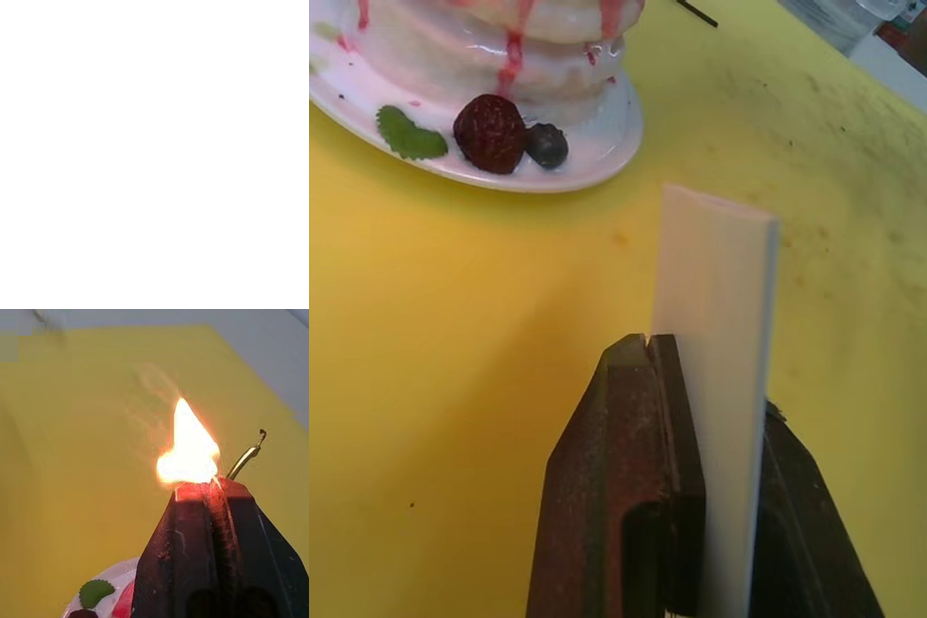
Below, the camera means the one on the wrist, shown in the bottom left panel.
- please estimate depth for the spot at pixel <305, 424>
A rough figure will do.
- 0.43 m
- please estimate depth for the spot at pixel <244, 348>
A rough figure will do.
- 0.52 m
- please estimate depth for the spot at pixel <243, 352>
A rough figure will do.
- 0.51 m
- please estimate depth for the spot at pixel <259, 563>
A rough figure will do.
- 0.06 m
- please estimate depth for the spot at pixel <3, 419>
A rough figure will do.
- 0.30 m
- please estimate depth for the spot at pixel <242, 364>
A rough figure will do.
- 0.48 m
